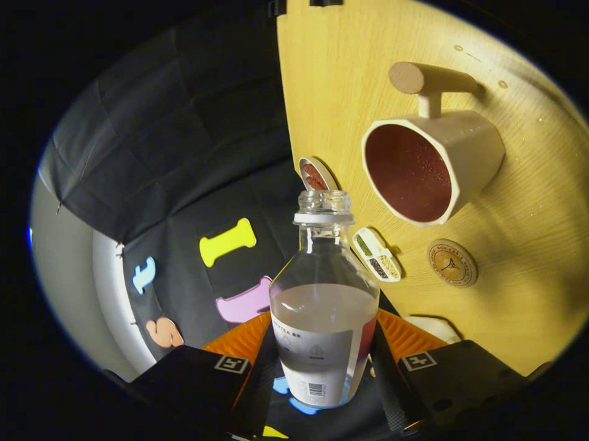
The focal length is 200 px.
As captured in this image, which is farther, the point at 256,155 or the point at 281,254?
the point at 256,155

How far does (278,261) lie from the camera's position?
0.785 m

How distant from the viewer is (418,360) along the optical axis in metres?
0.053

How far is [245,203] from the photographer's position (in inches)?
39.32

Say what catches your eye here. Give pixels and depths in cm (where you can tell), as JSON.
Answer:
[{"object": "small round dish", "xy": [314, 174]}, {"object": "oblong divided dish", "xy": [376, 254]}, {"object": "clear plastic bottle", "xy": [324, 294]}, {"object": "round wooden coaster", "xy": [451, 263], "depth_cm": 23.1}, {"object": "beige cup", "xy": [456, 156]}, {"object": "wooden table", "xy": [542, 233]}]

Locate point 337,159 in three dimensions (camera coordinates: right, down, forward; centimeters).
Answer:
(9.6, -16.7, 44.8)

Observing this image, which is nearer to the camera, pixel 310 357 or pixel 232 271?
pixel 310 357

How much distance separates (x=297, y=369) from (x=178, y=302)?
0.994 m

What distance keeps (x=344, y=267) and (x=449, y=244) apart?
0.238 meters

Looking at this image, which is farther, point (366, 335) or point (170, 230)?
point (170, 230)

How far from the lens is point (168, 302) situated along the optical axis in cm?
81.5

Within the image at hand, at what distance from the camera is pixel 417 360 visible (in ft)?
0.174

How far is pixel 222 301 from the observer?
749mm

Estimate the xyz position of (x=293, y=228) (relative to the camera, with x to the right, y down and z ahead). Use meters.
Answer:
(-0.005, 0.037, 0.853)

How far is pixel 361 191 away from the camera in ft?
1.371

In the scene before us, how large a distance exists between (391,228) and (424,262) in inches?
4.19

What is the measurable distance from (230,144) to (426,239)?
3.297ft

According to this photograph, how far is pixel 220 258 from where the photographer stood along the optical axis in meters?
0.859
